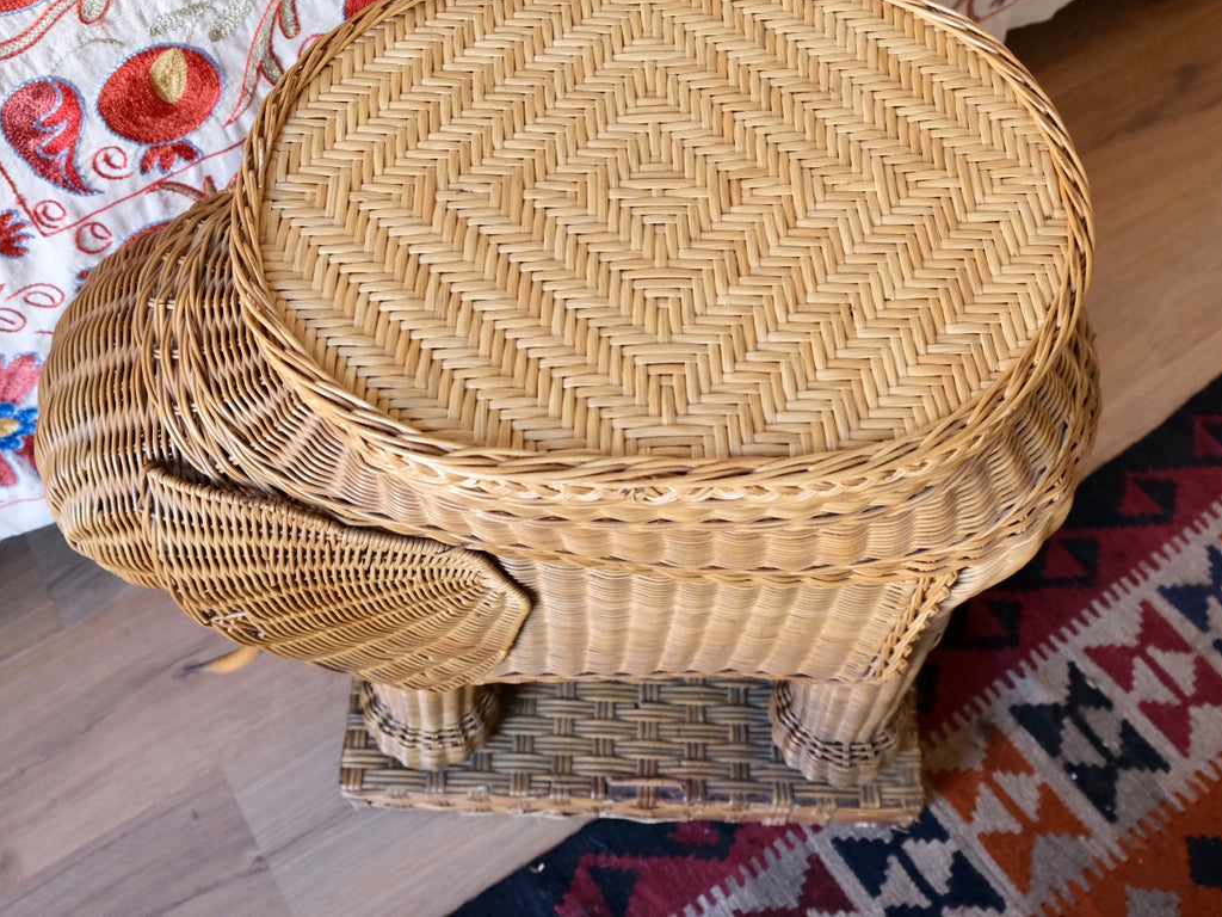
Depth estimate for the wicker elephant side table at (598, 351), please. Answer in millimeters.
around 740 mm

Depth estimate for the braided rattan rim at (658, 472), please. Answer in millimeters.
around 698 mm

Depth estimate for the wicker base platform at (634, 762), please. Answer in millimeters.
around 1066 mm

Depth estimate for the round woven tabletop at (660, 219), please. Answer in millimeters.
around 781 mm

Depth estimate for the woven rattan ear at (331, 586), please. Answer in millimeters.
around 800 mm

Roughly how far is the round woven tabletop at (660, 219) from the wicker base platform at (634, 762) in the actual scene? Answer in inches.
around 18.0 in

